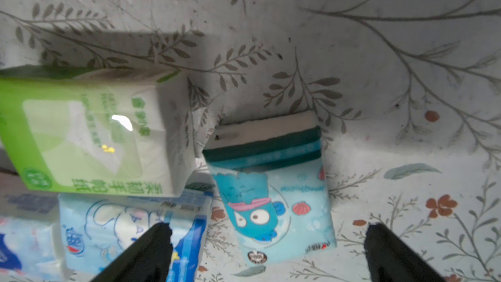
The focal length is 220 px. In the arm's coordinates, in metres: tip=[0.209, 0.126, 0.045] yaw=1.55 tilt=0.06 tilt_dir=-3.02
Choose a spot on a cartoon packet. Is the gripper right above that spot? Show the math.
Cartoon packet: pixel (273, 201)
Spot straight below the gripper: (273, 210)
Gap right in the image ≈ 0.000 m
Gap up in the image ≈ 0.005 m
Image right, in the arm's axes = (cos(yaw), sin(yaw)) = (cos(1.55), sin(1.55)) = (0.021, 1.000)
Image up, in the arm's axes = (-sin(yaw), cos(yaw)) = (-1.000, 0.021)
Move = gap right * image right + gap up * image up = 0.000 * (0.021, 1.000) + 0.005 * (-1.000, 0.021) = (-0.005, 0.000) m
New position = tip + move = (0.209, 0.126) + (-0.005, 0.000) = (0.204, 0.126) m
Length of the move = sqrt((-0.005)^2 + 0.000^2) = 0.005 m
Lined up (within 0.02 m)? 0.005 < 0.02, so yes
